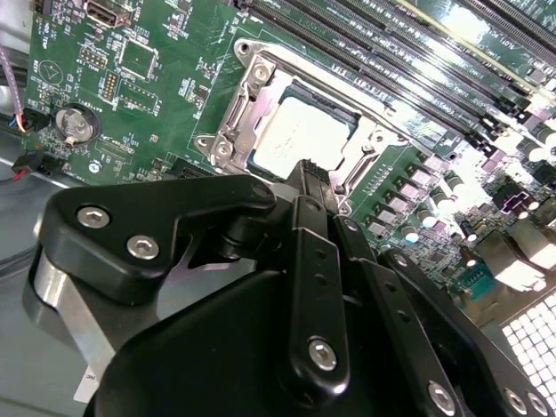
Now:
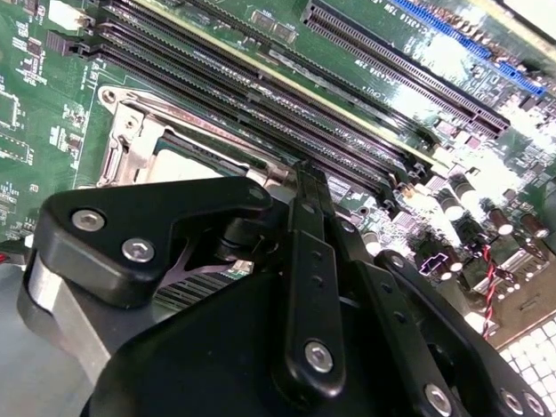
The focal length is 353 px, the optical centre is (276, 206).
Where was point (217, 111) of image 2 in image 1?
[342, 61]
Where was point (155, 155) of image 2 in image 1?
[279, 103]
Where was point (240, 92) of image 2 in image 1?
[366, 44]
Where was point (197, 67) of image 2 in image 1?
[331, 19]
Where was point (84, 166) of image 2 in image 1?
[205, 116]
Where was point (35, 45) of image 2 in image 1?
[185, 2]
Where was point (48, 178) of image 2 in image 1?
[169, 128]
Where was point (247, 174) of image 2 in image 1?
[358, 122]
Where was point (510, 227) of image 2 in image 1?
out of view
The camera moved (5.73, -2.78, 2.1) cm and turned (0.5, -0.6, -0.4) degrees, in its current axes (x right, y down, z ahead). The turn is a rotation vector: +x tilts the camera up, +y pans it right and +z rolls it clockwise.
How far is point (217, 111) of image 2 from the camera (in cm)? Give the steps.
Match in image 1: (342, 61)
Lens distortion: small
Without the rotation = (342, 61) rotated by (-0.5, 0.6, 0.4) degrees = (347, 65)
Disparity in x = 347 - 217 = 130 px
Pixels from centre = 347 - 276 = 71 px
Depth = (focal length × move right - pixels from centre × move ahead) / disparity = (353 × 5.73 - 71 × 2.1) / 130 = (2022.69 - 149.1) / 130 = 1873.59 / 130 = 14.4 cm
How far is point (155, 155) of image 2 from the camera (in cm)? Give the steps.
Match in image 1: (279, 103)
Lens distortion: small
Without the rotation = (279, 103) rotated by (-0.5, 0.6, 0.4) degrees = (283, 106)
Disparity in x = 283 - 155 = 128 px
Pixels from centre = 283 - 276 = 7 px
Depth = (focal length × move right - pixels from centre × move ahead) / disparity = (353 × 5.73 - 7 × 2.1) / 128 = (2022.69 - 14.7) / 128 = 2007.99 / 128 = 15.7 cm
